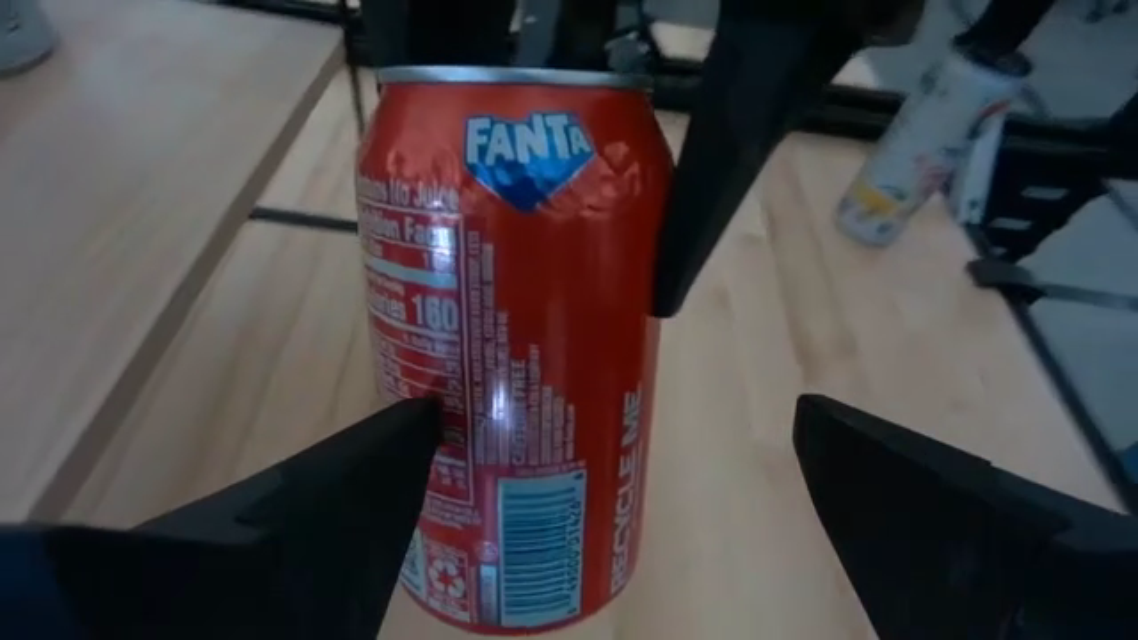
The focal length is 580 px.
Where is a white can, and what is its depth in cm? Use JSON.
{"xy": [966, 91], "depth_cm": 37.8}
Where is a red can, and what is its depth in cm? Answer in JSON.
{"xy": [516, 159], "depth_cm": 9.5}
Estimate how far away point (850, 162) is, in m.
0.557
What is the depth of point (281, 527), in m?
0.060
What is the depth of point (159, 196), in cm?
21.1
